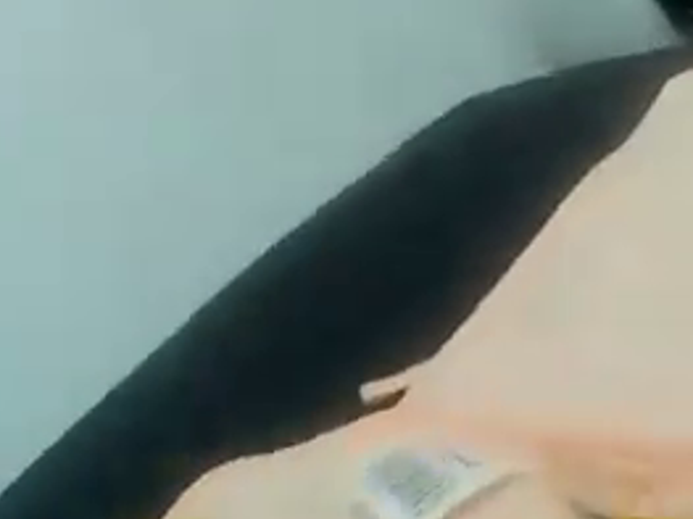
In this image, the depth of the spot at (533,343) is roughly 20.8 cm.
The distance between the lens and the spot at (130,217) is 52.1 cm.
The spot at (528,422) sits 17.4 cm from the camera.
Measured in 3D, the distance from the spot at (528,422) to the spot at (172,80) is 49.7 cm.
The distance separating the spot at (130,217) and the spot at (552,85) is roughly 46.6 cm.
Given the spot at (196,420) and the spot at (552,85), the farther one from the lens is the spot at (552,85).
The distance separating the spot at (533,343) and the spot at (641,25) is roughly 110.0 cm.
